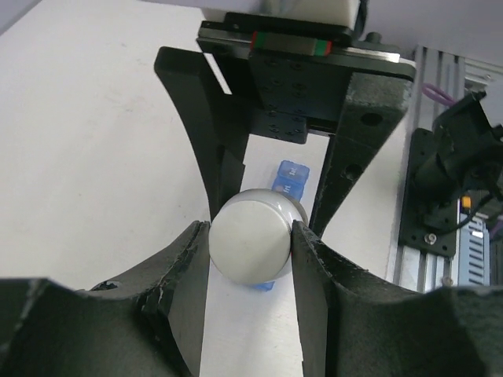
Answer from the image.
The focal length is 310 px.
(1) Tell me whether the jaws would still fall short of the blue organizer at <292, 176> once pushed 400mm along their axis.
Solution: no
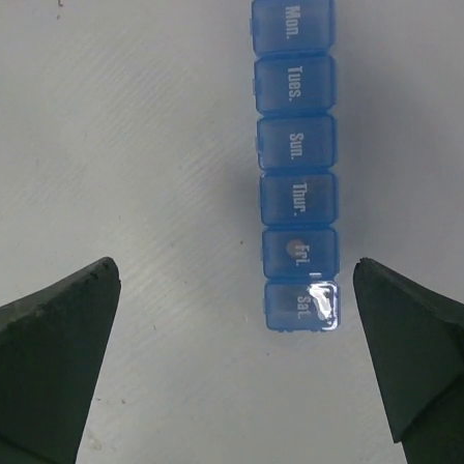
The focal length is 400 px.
(2) Tell me whether the jaws would still fall short of the organizer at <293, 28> once pushed 200mm along their axis.
Solution: no
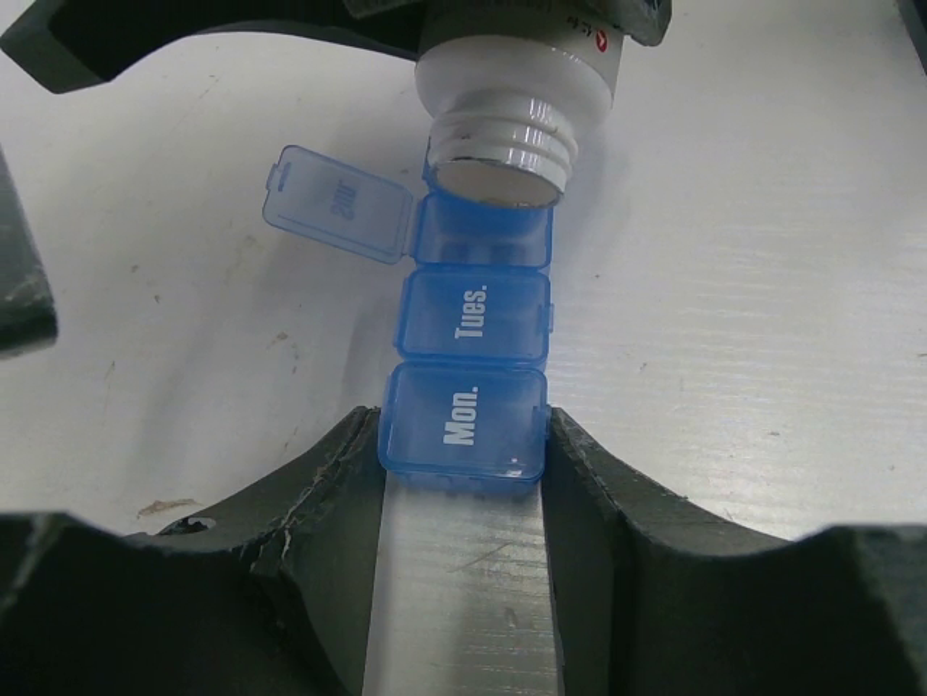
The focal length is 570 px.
(3) Tell me whether the jaws would still fall short of the white bottle once pushed 90mm along their axis.
Solution: no
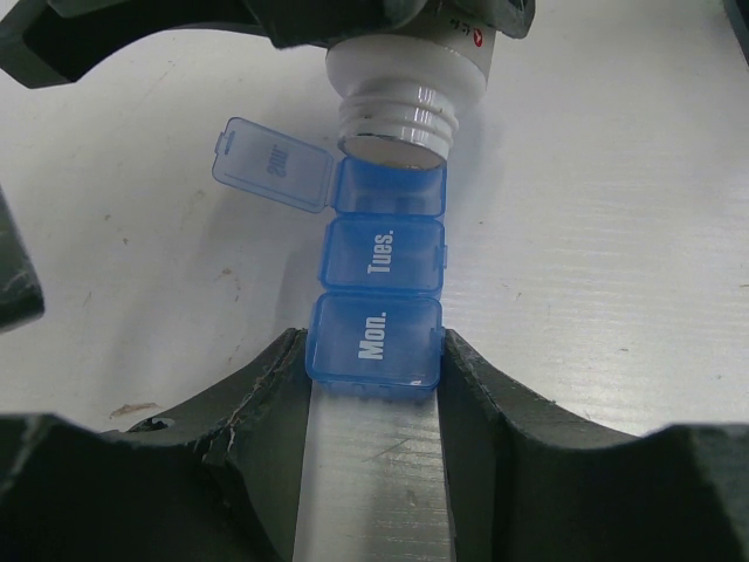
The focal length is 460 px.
(4) Tell me whether the jaws would still fall short of the white bottle once pushed 24mm along their axis.
Solution: yes
